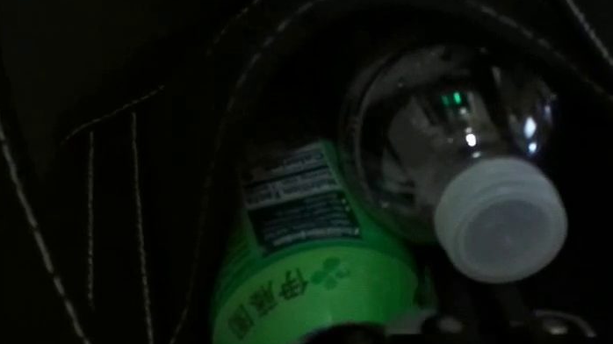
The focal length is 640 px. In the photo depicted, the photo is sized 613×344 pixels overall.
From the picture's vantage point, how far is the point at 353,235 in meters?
0.164

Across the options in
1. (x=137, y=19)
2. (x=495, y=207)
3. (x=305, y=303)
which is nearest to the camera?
(x=495, y=207)

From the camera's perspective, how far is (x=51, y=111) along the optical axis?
38.3 centimetres

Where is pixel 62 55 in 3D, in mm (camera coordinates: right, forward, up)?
(-133, 370, 63)

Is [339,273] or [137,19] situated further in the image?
[137,19]

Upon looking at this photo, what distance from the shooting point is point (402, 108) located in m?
0.164

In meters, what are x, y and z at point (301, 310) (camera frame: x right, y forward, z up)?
(-0.001, 0.155, -0.034)

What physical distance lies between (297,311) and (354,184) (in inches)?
1.50

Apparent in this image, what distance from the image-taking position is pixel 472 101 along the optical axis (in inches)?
6.28

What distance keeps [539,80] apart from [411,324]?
0.228 ft

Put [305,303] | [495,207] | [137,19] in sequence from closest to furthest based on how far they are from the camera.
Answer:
[495,207] → [305,303] → [137,19]

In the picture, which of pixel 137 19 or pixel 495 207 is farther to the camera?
pixel 137 19

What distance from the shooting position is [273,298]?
15.9 centimetres

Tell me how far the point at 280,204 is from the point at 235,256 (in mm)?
18

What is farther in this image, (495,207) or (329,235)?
(329,235)

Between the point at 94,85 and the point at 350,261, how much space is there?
0.260 m

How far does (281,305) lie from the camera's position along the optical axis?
158 millimetres

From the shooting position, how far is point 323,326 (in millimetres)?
152

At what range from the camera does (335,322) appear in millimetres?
152

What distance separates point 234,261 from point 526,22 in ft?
0.314

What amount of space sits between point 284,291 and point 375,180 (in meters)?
0.037

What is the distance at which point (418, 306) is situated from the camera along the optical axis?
0.503ft

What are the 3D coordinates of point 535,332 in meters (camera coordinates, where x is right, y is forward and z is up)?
(0.045, 0.122, -0.032)
